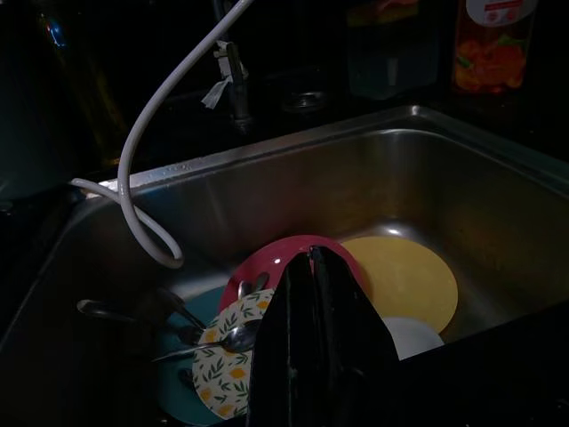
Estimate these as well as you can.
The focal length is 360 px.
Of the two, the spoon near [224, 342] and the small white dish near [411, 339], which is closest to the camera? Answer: the small white dish
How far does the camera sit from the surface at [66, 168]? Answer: 47.7 cm
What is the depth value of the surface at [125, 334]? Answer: 48.9 cm
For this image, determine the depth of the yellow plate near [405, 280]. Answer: 51.5 cm
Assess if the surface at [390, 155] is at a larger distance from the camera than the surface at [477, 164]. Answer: yes
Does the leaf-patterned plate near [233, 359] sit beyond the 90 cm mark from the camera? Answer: no
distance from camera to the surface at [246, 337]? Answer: 45.3 cm
